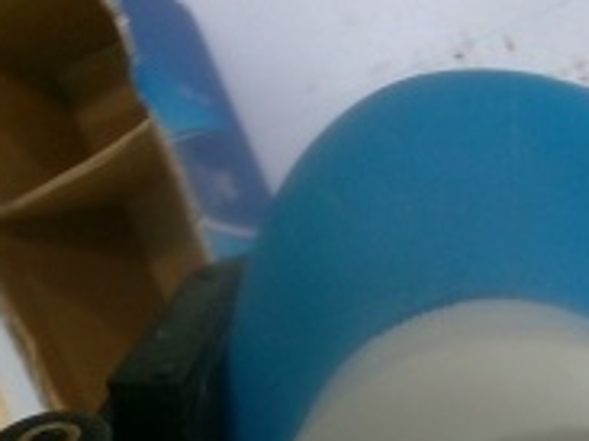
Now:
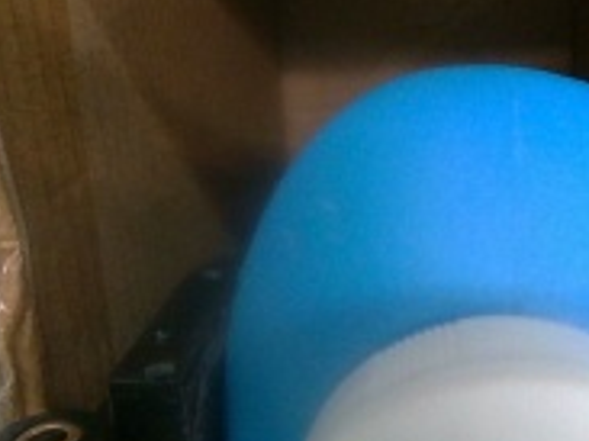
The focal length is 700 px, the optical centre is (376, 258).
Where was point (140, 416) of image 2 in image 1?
on the gripper
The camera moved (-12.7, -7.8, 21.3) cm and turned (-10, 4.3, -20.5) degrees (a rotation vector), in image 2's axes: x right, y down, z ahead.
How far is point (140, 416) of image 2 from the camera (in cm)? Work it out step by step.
Same point in image 1: it moves with the camera, so can't triangulate
Estimated depth: about 7.1 cm
